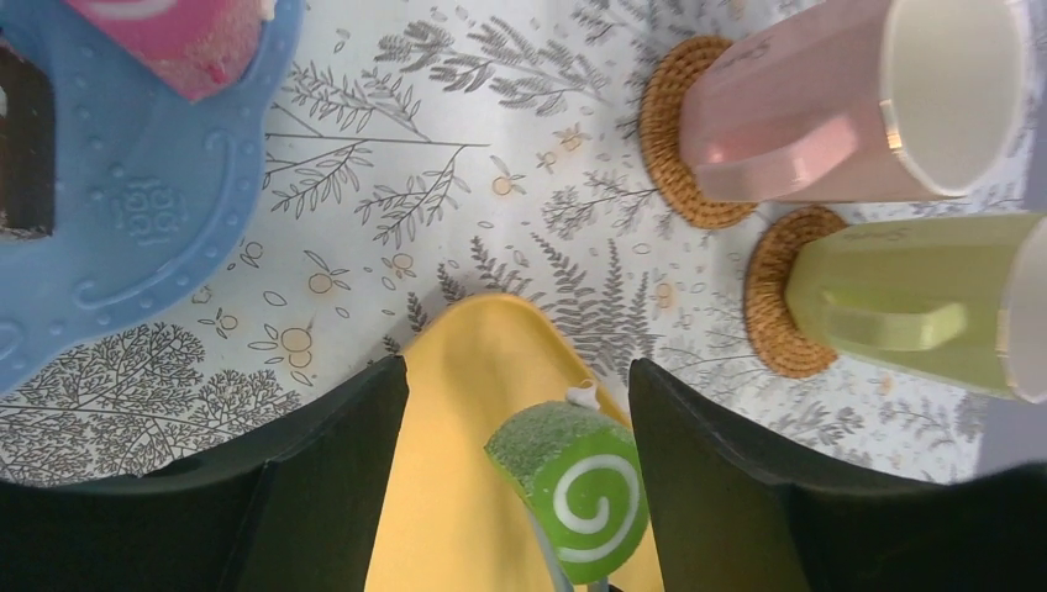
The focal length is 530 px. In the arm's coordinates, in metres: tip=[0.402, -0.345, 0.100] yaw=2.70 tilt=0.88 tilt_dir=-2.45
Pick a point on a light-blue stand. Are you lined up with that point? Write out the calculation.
Light-blue stand: at (136, 210)
Where the gripper would land if lowered straight down: (433, 329)
Error right in the image ≈ -0.101 m
Error up in the image ≈ 0.047 m
Image right, in the arm's axes = (cos(yaw), sin(yaw)) = (cos(2.70), sin(2.70)) = (-0.904, 0.427)
Image up, in the arm's axes = (-sin(yaw), cos(yaw)) = (-0.427, -0.904)
Move = error right * image right + error up * image up = -0.101 * (-0.904, 0.427) + 0.047 * (-0.427, -0.904) = (0.071, -0.086) m
New position = tip + move = (0.402, -0.345) + (0.071, -0.086) = (0.473, -0.431) m
Length of the move = sqrt(0.071^2 + (-0.086)^2) = 0.112 m
Lined up (within 0.02 m)? 0.112 >= 0.02, so no
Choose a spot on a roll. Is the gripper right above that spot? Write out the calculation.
Roll: at (580, 489)
Where the gripper would land if lowered straight down: (433, 329)
Error right in the image ≈ 0.028 m
Error up in the image ≈ -0.045 m
Image right, in the arm's axes = (cos(yaw), sin(yaw)) = (cos(2.70), sin(2.70)) = (-0.904, 0.427)
Image up, in the arm's axes = (-sin(yaw), cos(yaw)) = (-0.427, -0.904)
Move = error right * image right + error up * image up = 0.028 * (-0.904, 0.427) + (-0.045) * (-0.427, -0.904) = (-0.006, 0.053) m
New position = tip + move = (0.402, -0.345) + (-0.006, 0.053) = (0.396, -0.292) m
Length of the move = sqrt((-0.006)^2 + 0.053^2) = 0.053 m
Lined up (within 0.02 m)? 0.053 >= 0.02, so no
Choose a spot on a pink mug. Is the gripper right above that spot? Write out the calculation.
Pink mug: at (841, 98)
Where the gripper would land if lowered straight down: (433, 329)
Error right in the image ≈ 0.107 m
Error up in the image ≈ 0.083 m
Image right, in the arm's axes = (cos(yaw), sin(yaw)) = (cos(2.70), sin(2.70)) = (-0.904, 0.427)
Image up, in the arm's axes = (-sin(yaw), cos(yaw)) = (-0.427, -0.904)
Move = error right * image right + error up * image up = 0.107 * (-0.904, 0.427) + 0.083 * (-0.427, -0.904) = (-0.132, -0.029) m
New position = tip + move = (0.402, -0.345) + (-0.132, -0.029) = (0.270, -0.374) m
Length of the move = sqrt((-0.132)^2 + (-0.029)^2) = 0.135 m
Lined up (within 0.02 m)? 0.135 >= 0.02, so no
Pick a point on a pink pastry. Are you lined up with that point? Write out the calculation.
Pink pastry: at (184, 37)
Where the gripper would land if lowered straight down: (433, 329)
Error right in the image ≈ -0.080 m
Error up in the image ≈ 0.092 m
Image right, in the arm's axes = (cos(yaw), sin(yaw)) = (cos(2.70), sin(2.70)) = (-0.904, 0.427)
Image up, in the arm's axes = (-sin(yaw), cos(yaw)) = (-0.427, -0.904)
Move = error right * image right + error up * image up = -0.080 * (-0.904, 0.427) + 0.092 * (-0.427, -0.904) = (0.033, -0.117) m
New position = tip + move = (0.402, -0.345) + (0.033, -0.117) = (0.435, -0.462) m
Length of the move = sqrt(0.033^2 + (-0.117)^2) = 0.122 m
Lined up (within 0.02 m)? 0.122 >= 0.02, so no
